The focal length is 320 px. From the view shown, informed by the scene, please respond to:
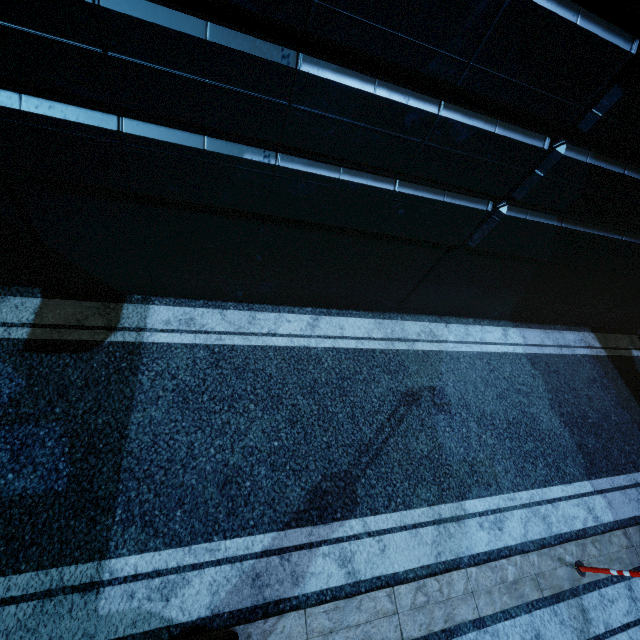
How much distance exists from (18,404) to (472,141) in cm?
645

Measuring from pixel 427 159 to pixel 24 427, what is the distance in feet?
19.5

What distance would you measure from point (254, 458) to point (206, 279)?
9.59ft

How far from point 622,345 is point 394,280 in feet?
26.9

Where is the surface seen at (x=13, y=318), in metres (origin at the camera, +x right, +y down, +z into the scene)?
(-4.48, -0.02, 4.68)

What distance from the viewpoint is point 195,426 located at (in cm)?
467

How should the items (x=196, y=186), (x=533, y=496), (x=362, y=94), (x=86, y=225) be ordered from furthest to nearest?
1. (x=533, y=496)
2. (x=86, y=225)
3. (x=196, y=186)
4. (x=362, y=94)

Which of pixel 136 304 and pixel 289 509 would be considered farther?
pixel 136 304

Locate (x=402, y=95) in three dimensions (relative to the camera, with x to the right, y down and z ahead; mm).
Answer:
(805, -2191, 3123)

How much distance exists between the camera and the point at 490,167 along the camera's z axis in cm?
391

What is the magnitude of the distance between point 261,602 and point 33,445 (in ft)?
11.2

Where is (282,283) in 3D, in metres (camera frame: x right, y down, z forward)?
(-0.66, -0.65, 5.66)

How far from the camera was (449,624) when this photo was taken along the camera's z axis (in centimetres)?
433

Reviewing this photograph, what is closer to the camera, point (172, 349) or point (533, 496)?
point (172, 349)

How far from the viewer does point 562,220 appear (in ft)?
16.3

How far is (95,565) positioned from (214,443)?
1.74m

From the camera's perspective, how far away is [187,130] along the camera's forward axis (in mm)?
3211

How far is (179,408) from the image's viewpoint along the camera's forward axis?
473 cm

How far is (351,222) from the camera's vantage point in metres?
4.38

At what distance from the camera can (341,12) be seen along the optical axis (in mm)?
2510

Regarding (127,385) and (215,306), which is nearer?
(127,385)

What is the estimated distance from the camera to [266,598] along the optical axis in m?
3.93

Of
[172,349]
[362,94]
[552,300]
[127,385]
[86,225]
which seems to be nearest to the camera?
[362,94]
